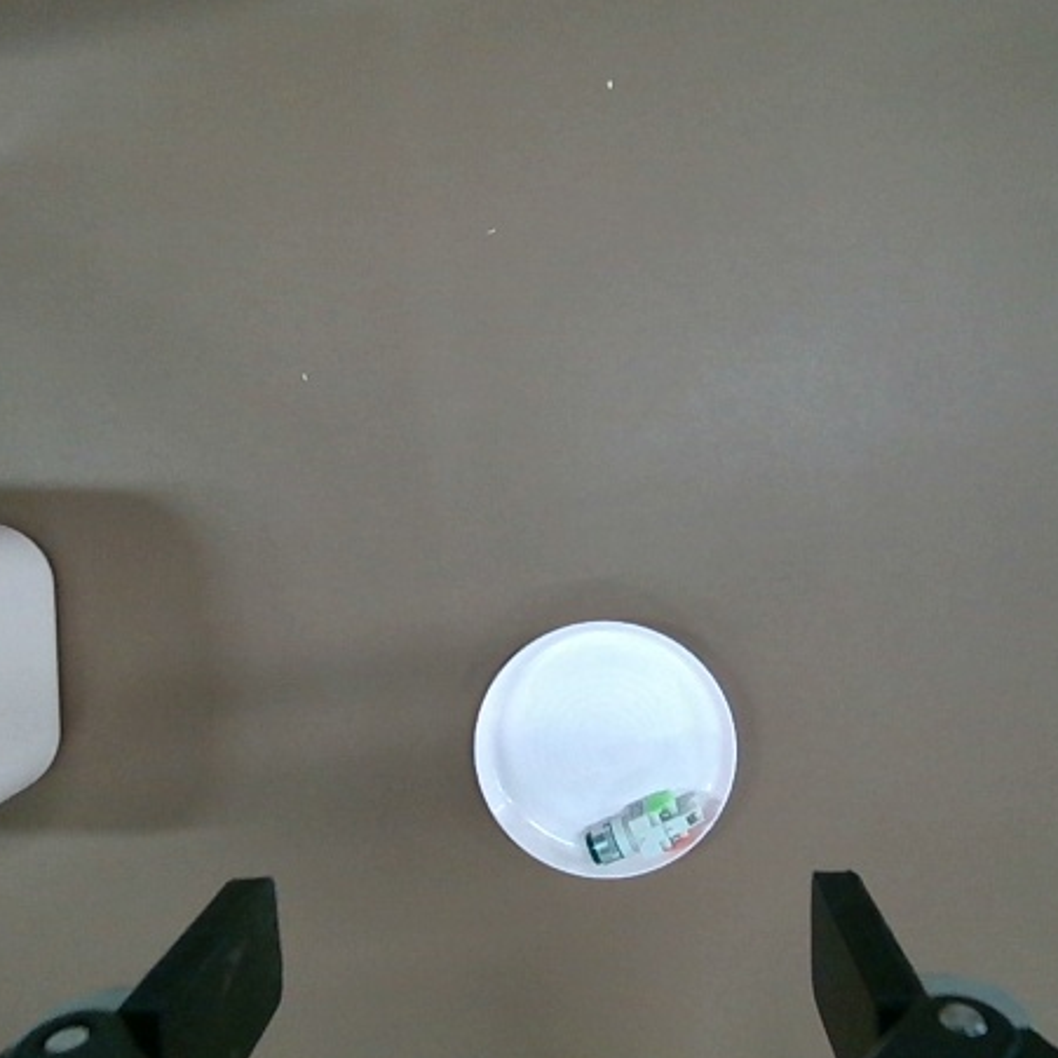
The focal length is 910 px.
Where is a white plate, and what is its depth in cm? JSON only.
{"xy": [604, 716], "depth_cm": 64.8}
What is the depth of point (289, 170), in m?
0.634
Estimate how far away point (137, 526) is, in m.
0.656
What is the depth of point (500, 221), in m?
0.630
